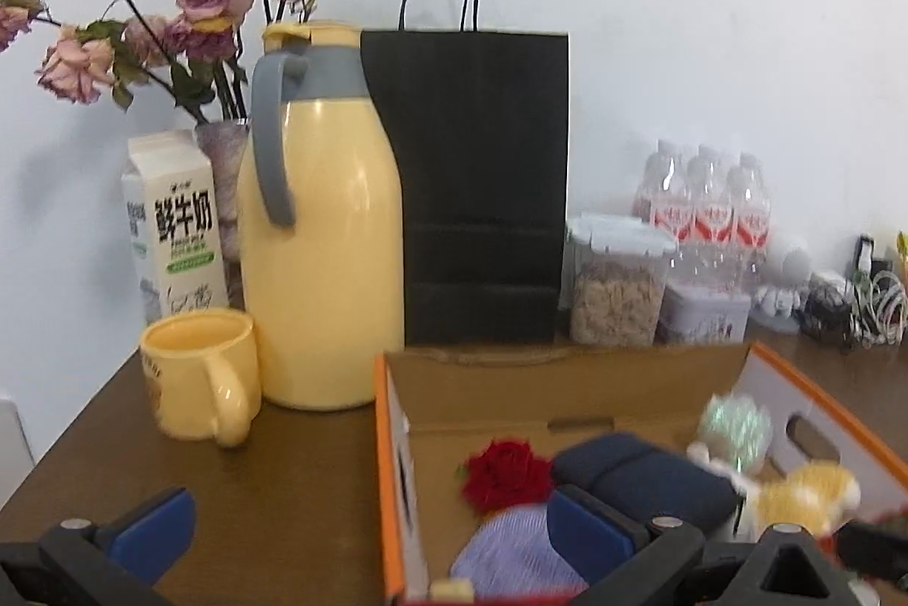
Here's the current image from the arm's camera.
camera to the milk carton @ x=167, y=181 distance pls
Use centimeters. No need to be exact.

About 47 centimeters.

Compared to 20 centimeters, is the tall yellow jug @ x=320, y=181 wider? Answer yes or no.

No.

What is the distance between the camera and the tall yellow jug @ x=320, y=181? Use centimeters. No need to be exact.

About 39 centimeters.

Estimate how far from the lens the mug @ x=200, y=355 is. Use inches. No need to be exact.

About 15 inches.

